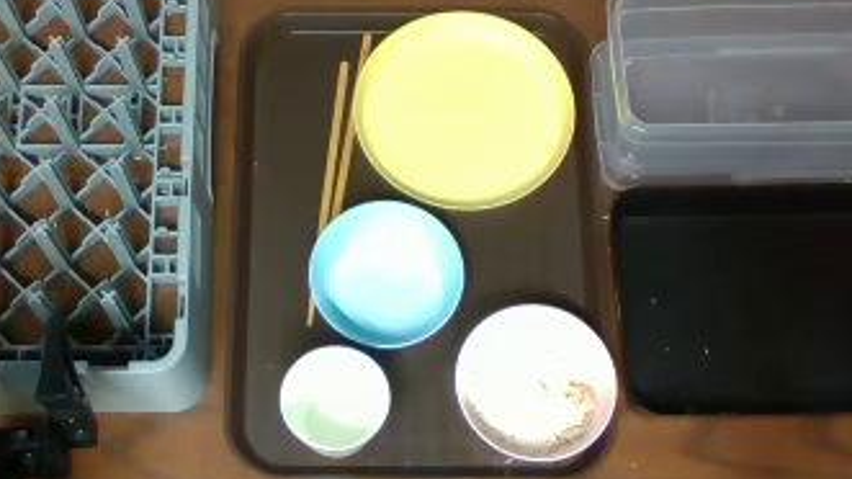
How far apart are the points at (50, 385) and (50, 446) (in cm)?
3.7
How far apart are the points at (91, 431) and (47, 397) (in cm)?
5.2
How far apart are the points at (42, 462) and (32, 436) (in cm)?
3.4
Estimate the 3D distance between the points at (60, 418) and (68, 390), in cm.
2.5
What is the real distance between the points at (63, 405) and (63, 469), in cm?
5.1
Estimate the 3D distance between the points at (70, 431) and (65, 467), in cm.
2.3
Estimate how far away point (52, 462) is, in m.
0.718
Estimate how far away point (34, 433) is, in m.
0.696
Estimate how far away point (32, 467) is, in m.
0.725
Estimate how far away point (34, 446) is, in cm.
69.0
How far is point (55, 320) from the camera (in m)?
0.745
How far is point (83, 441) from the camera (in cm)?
74.9
